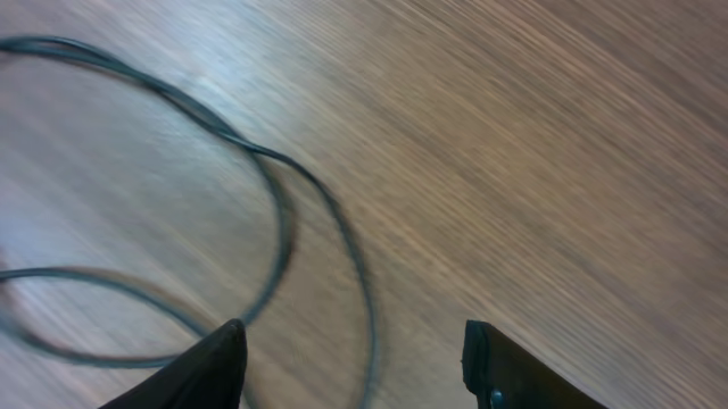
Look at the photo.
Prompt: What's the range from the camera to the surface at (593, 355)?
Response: 18.1 cm.

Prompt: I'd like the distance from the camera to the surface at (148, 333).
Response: 18.6 cm.

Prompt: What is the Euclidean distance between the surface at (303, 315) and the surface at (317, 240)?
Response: 3.8 cm.

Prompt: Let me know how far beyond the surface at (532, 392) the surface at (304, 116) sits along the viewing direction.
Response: 13.2 cm.

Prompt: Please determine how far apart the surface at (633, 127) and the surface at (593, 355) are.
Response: 11.8 cm.

